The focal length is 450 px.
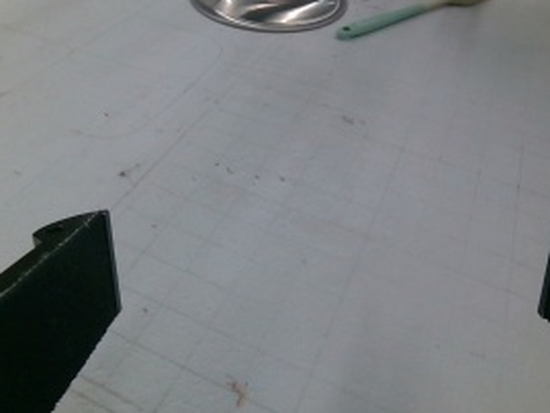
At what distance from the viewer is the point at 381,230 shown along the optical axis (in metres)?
0.233

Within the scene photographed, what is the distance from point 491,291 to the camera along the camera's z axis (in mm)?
211

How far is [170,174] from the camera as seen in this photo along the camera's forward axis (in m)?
0.252

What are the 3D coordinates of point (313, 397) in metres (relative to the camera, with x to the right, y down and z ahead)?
(0.015, 0.075, 0.173)

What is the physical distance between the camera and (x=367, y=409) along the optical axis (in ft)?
0.561

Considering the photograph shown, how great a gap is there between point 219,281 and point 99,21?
0.275 m

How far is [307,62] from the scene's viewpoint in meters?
0.343

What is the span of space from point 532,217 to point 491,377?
0.106 m

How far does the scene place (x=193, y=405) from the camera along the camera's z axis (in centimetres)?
16.9

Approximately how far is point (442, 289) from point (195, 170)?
0.147m

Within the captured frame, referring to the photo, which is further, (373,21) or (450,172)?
(373,21)

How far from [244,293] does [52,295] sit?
0.440ft

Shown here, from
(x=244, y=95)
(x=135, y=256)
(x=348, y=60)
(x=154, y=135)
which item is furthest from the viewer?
(x=348, y=60)

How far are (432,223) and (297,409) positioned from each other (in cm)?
12.3

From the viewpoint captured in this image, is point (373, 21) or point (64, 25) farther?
point (373, 21)

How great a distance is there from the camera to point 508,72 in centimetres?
35.3

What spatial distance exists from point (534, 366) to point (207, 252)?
0.505 ft

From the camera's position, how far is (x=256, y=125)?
11.26 inches

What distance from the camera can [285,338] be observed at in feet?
0.621

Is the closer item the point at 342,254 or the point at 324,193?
the point at 342,254

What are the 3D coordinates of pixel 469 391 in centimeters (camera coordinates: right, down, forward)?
(7.9, 7.5, 17.8)

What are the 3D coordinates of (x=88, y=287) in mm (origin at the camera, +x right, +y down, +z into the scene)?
(-35, 15, 85)

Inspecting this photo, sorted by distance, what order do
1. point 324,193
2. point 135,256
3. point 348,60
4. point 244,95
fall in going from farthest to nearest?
point 348,60 > point 244,95 > point 324,193 > point 135,256
